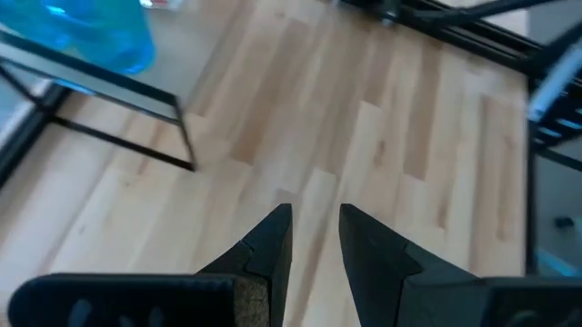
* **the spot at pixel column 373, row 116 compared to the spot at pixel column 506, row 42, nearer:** spot at pixel column 373, row 116
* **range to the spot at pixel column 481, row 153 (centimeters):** 51
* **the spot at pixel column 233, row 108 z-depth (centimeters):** 45
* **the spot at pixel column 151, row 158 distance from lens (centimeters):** 40
